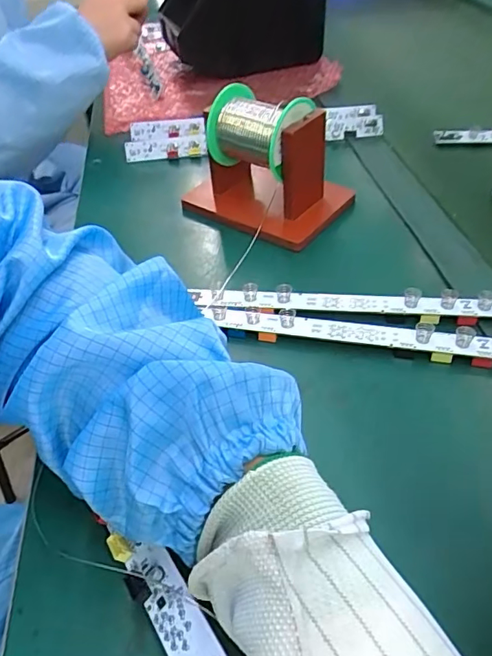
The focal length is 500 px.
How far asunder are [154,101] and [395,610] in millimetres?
691

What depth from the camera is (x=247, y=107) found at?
42.3cm

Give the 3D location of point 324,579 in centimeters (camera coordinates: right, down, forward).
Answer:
(2.4, 7.8, 15.5)

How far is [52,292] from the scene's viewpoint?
245 mm

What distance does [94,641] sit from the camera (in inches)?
8.97

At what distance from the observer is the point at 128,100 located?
27.72 inches

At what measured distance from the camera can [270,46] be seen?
0.86 meters

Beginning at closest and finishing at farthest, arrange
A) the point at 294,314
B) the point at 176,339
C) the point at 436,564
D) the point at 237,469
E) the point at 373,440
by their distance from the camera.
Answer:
the point at 237,469
the point at 176,339
the point at 436,564
the point at 373,440
the point at 294,314

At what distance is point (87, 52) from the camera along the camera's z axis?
56.4cm

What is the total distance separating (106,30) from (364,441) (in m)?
0.64

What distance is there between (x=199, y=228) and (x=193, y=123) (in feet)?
0.67

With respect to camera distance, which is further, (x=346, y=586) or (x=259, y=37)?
(x=259, y=37)

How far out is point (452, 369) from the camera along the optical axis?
32.8cm

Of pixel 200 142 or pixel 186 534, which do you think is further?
pixel 200 142

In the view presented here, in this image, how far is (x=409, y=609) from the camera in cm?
15.8

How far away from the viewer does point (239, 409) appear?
7.56 inches

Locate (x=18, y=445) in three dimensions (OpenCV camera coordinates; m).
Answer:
(-0.531, 0.274, 1.173)

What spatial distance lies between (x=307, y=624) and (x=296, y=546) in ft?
0.07

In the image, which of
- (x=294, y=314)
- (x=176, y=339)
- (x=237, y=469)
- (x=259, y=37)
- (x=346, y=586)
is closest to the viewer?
(x=346, y=586)

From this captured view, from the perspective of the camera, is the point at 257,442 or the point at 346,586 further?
the point at 257,442

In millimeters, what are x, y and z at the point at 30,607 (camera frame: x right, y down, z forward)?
(-102, 133, 238)

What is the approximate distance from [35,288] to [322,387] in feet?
0.58

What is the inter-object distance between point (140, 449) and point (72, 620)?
10.7cm
